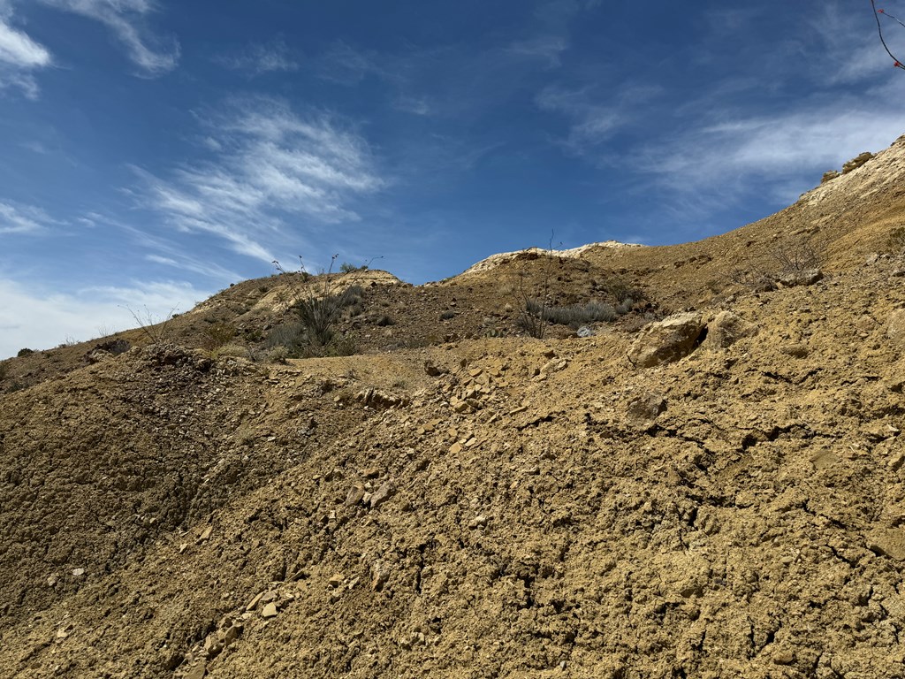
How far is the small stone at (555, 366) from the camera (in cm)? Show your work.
Opposite edges: (540, 370), (567, 361)
Actual size ~ 27.8 cm
Apparent size = sqrt((567 - 540)**2 + (370 - 361)**2) = 28 px
Focal length ~ 550 px
Distance = focal length * actual size / apparent size = 550 * 27.8 / 28 = 546.1 cm
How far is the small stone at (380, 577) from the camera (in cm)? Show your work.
Opposite edges: (382, 563), (377, 591)
Actual size ~ 18.9 cm
Apparent size = sqrt((382 - 377)**2 + (591 - 563)**2) = 28 px
Distance = focal length * actual size / apparent size = 550 * 18.9 / 28 = 371.2 cm
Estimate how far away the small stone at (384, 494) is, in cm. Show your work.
Opposite edges: (370, 505), (394, 484)
Actual size ~ 26.0 cm
Apparent size = sqrt((394 - 370)**2 + (505 - 484)**2) = 32 px
Distance = focal length * actual size / apparent size = 550 * 26.0 / 32 = 446.9 cm
